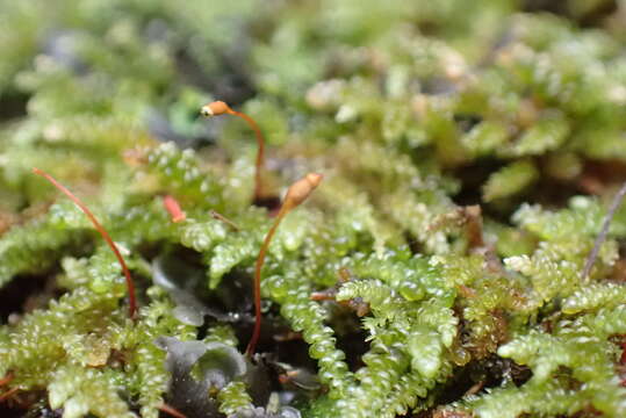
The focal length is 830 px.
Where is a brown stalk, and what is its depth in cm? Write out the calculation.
Pixel: (103, 236)
Edges: (35, 167), (136, 314)
Size in the image = √((136 - 35)² + (314 - 167)²) = 178 px
True size ≈ 1.1 cm
Depth = focal length · true size / size in the image = 830 · 1.1 / 178 = 5.1 cm
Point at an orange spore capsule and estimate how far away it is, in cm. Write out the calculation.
Pixel: (286, 208)
Edges: (246, 354), (311, 173)
Size in the image = √((311 - 246)² + (354 - 173)²) = 192 px
True size ≈ 1.2 cm
Depth = focal length · true size / size in the image = 830 · 1.2 / 192 = 5.2 cm
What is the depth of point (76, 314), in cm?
5.3
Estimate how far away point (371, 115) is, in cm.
6.6
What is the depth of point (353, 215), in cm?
5.8
